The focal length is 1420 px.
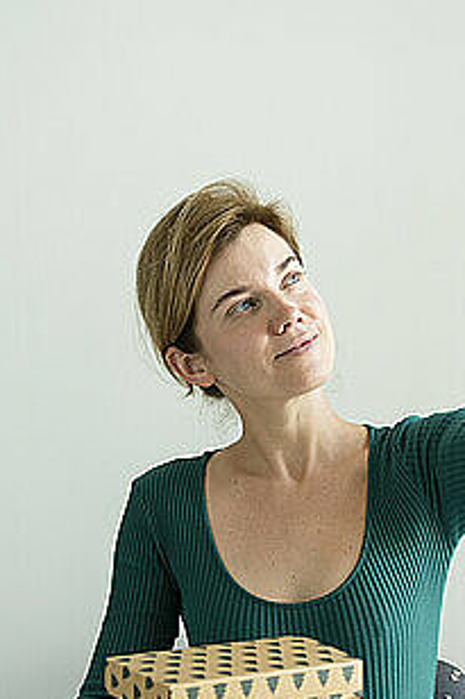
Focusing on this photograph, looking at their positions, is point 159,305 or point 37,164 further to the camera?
point 37,164

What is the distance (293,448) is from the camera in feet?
6.15

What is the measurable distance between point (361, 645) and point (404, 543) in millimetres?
146

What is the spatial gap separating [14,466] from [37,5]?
2.87 ft

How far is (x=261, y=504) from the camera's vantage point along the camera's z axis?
6.14 feet

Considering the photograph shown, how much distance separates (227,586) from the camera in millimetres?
1788

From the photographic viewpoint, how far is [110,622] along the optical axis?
6.32 feet

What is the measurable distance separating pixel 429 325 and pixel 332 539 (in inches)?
39.6

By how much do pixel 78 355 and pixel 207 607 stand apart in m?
1.03

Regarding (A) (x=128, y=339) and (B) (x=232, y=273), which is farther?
(A) (x=128, y=339)

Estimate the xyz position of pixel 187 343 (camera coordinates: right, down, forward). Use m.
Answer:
(-0.06, -0.01, 1.95)

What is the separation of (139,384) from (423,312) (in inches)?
22.1

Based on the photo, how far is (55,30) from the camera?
108 inches

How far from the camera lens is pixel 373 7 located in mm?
2731

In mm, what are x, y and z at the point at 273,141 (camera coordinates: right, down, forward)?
(78, -392, 2729)

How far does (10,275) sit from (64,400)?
26 centimetres

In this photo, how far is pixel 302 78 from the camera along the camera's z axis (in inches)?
108

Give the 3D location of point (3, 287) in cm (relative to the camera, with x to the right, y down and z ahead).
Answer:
(-44, -12, 276)

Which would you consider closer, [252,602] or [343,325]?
[252,602]

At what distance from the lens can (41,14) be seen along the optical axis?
275 centimetres

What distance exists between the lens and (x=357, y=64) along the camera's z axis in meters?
2.73
